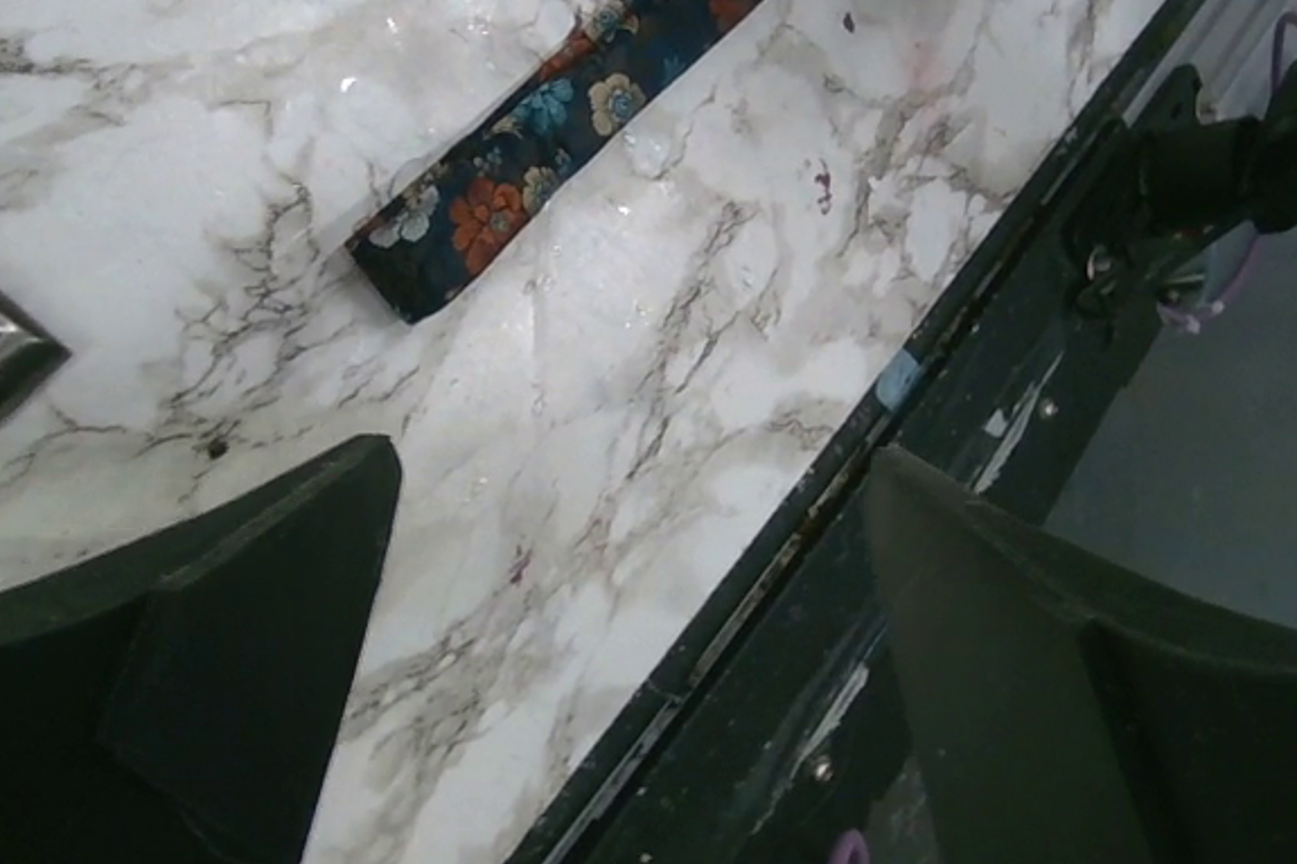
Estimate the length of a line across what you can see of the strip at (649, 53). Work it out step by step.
Actual size ≈ 3.8 cm
Edges: (607, 8), (674, 81)
Size in the image = √((674 - 607)² + (81 - 8)²) = 99 px
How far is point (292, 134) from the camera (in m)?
0.279
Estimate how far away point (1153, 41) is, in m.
0.583
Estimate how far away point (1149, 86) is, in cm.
57.9
